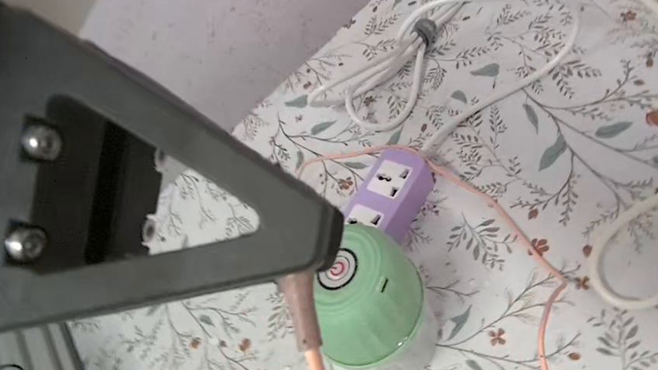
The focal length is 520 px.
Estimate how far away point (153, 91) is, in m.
0.112
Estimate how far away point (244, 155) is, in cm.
11.7
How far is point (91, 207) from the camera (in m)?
0.121
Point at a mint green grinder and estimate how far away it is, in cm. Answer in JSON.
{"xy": [372, 306], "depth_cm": 32.8}
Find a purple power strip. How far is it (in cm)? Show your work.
Pixel: (388, 195)
Endpoints: (366, 177), (420, 208)
Apparent size = sqrt((420 - 366)^2 + (208 - 177)^2) = 62 px
Physical size: about 5.7 cm
Depth = focal length * physical size / apparent size = 520 * 5.7 / 62 = 47.8 cm
